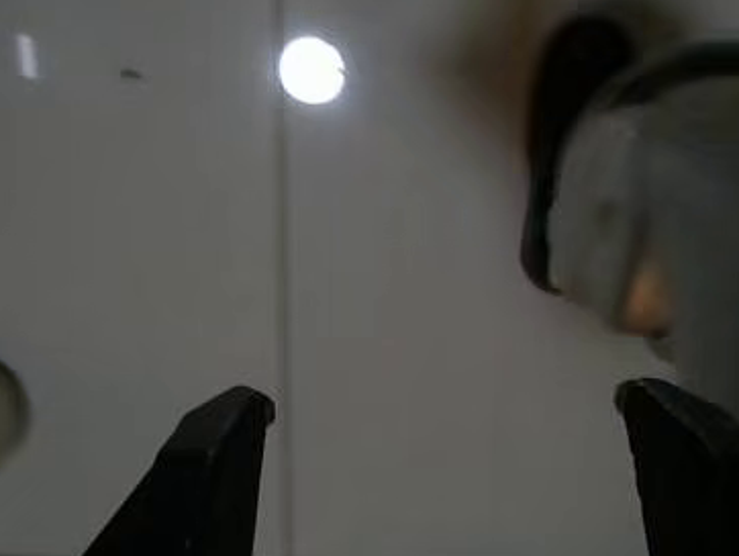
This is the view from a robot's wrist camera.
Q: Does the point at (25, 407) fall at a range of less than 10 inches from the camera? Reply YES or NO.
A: NO
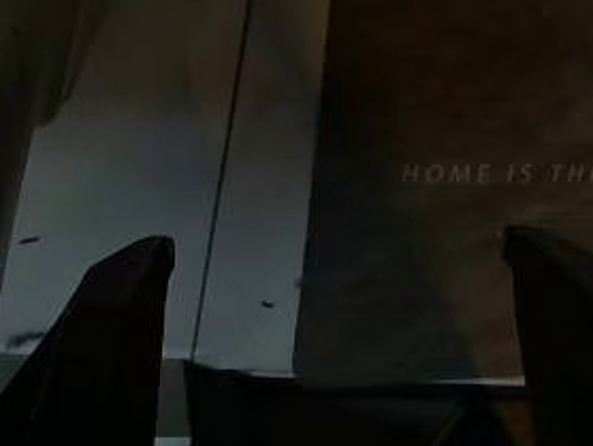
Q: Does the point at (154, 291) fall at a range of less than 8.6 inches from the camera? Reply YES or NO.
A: YES
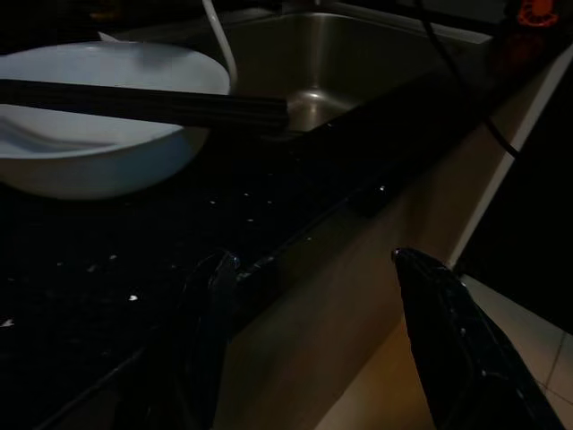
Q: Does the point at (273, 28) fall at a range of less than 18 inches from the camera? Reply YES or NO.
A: NO
